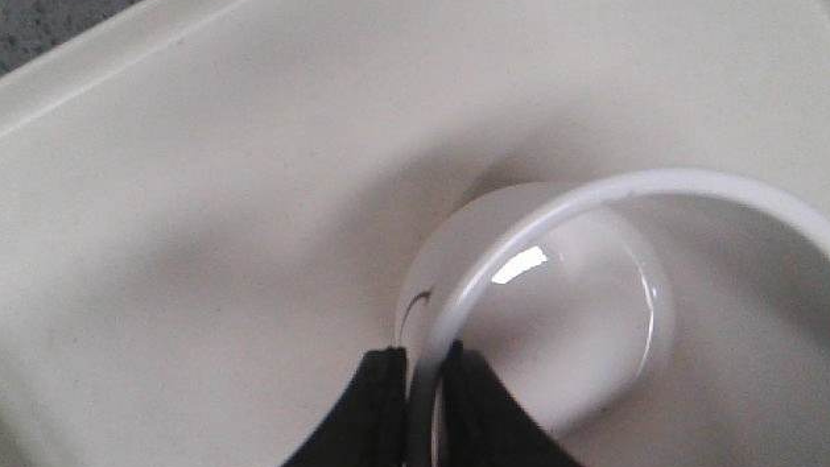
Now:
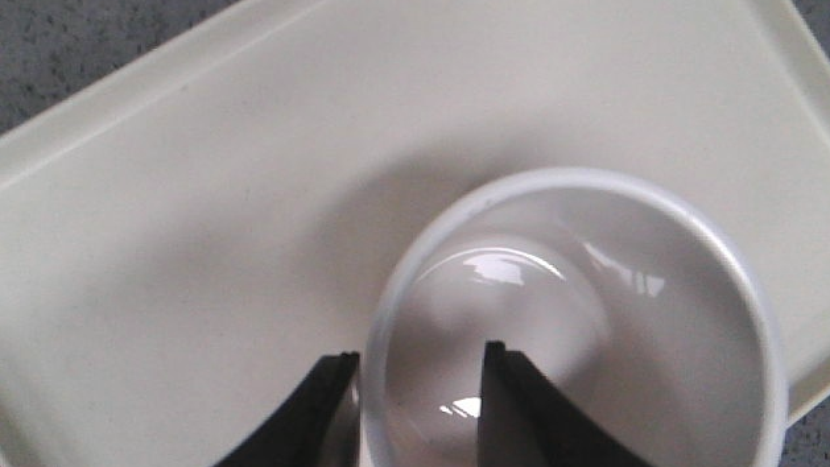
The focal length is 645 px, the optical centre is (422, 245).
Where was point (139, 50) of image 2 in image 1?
[131, 0]
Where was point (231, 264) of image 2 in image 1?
[231, 236]
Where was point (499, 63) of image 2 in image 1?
[526, 20]
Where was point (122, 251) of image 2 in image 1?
[111, 220]
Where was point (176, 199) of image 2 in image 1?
[171, 165]
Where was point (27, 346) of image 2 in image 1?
[8, 322]
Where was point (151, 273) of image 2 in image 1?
[143, 245]
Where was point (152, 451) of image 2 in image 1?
[144, 438]
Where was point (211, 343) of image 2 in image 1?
[209, 322]
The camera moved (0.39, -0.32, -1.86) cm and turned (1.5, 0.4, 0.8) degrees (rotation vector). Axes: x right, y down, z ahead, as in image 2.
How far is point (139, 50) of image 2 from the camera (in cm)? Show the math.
Same point in image 1: (131, 0)
Lens distortion: small
With the camera's turn undone = (131, 0) rotated by (-1.5, -0.4, -0.8) degrees = (125, 22)
Parallax in y = 22 - 50 = -28 px
Pixels from centre = 22 - 245 = -223 px
Depth = (focal length * move down - pixels from centre * move ahead) / parallax = (645 * (-0.32) - (-223) * (-1.86)) / (-28) = (-206.4 - 414.78) / (-28) = -621.18 / (-28) = 22.2 cm
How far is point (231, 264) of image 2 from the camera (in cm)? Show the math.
Same point in image 1: (231, 236)
Lens distortion: small
With the camera's turn undone = (231, 236) rotated by (-1.5, -0.4, -0.8) degrees = (226, 256)
Parallax in y = 256 - 264 = -8 px, too small to triangulate
Estimated depth ≈ 21.7 cm
